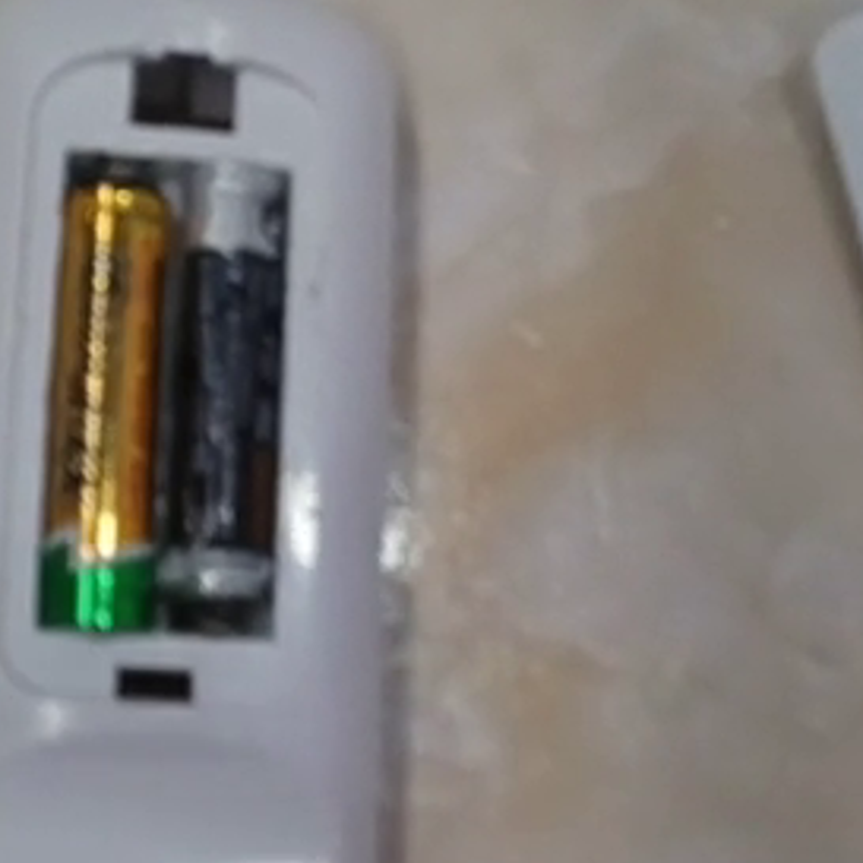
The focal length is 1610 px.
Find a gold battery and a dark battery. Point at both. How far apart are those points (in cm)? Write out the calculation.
Gold battery: at (96, 570), depth ≈ 14.3 cm
Dark battery: at (229, 371), depth ≈ 14.7 cm
Offset in the image plane ≈ 2.2 cm
Depth offset = 14.7 - 14.3 = 0.4 cm
Total distance = √(offset in the image plane² + depth offset²) = √(2.2² + 0.4²) = 2.2 cm
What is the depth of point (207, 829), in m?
0.141
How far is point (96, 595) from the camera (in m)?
0.142
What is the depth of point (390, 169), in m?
0.162
